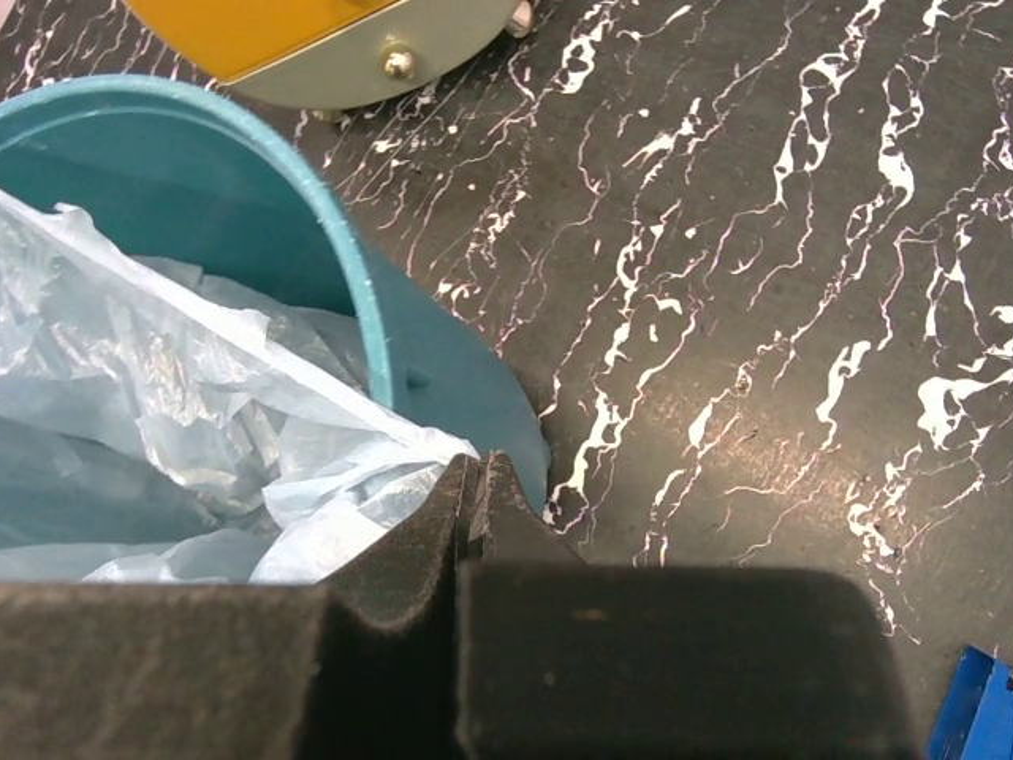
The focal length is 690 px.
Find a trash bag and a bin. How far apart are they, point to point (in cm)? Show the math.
Trash bag: at (114, 426), depth ≈ 25.6 cm
Bin: at (128, 146), depth ≈ 24.0 cm
Offset across the image ≈ 10.1 cm
Depth offset = 25.6 - 24.0 = 1.6 cm
Total distance = √(offset across the image² + depth offset²) = √(10.1² + 1.6²) = 10.2 cm
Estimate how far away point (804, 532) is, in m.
0.388
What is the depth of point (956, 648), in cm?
35.8
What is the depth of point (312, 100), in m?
0.470
